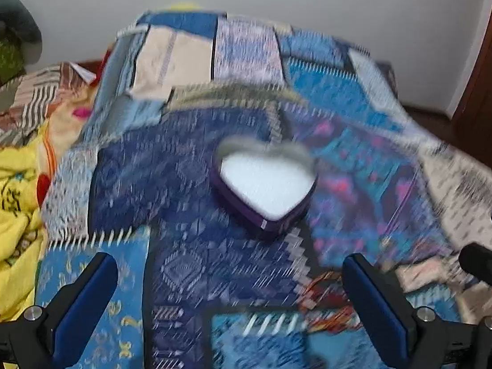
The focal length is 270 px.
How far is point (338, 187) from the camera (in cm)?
27.5
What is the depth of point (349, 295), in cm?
9.9
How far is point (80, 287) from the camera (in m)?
0.081
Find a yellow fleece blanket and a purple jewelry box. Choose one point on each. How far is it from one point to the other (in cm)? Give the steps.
Yellow fleece blanket: pixel (2, 198), depth ~ 29.4 cm
Purple jewelry box: pixel (236, 144), depth ~ 26.4 cm
Gap across the image ~ 34.3 cm
Depth gap = 29.4 - 26.4 = 3.0 cm
Total distance = sqrt(gap across the image**2 + depth gap**2) = sqrt(34.3**2 + 3.0**2) = 34.4 cm
